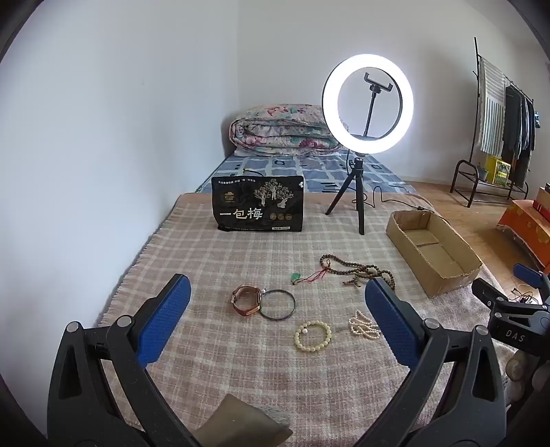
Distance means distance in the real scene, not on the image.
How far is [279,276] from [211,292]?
0.459 ft

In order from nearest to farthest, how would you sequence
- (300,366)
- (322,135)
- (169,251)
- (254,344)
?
(300,366) → (254,344) → (169,251) → (322,135)

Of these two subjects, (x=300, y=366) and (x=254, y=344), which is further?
(x=254, y=344)

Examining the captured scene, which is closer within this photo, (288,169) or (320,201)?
(320,201)

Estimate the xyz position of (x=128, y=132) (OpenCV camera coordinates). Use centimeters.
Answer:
(-36.6, -21.0, 40.3)

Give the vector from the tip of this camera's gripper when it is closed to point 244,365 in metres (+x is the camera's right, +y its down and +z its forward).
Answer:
(-0.046, 0.188, 0.128)

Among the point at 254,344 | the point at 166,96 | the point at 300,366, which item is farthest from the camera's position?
the point at 166,96

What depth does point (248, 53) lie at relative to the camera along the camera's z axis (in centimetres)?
133.6

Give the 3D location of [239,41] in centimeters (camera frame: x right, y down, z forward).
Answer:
(-29.3, -143.6, 127.2)

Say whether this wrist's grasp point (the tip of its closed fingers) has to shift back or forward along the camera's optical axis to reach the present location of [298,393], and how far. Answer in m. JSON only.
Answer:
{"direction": "forward", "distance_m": 0.086}

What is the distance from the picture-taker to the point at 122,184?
40.7cm

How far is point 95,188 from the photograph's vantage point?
316 mm

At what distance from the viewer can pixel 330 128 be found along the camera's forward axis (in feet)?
1.452

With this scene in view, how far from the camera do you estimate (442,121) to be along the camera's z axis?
57.43 inches

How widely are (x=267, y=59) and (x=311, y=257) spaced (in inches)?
64.54

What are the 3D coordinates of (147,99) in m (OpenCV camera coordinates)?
(-0.362, -0.332, 0.454)

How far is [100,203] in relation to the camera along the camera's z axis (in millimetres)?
335

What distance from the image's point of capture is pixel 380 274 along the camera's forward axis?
394 millimetres

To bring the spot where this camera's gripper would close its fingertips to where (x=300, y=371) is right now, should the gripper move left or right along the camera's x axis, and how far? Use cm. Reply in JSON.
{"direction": "right", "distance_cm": 3.7}

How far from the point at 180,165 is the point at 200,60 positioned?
0.535 metres

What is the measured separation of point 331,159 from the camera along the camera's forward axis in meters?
1.234

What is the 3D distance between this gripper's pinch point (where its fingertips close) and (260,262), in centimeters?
33.5

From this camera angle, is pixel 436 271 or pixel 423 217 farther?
pixel 423 217

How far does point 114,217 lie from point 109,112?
9.50 inches

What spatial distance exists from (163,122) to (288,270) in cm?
57.8

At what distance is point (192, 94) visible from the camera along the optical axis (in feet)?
2.412

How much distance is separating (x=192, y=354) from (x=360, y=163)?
565mm
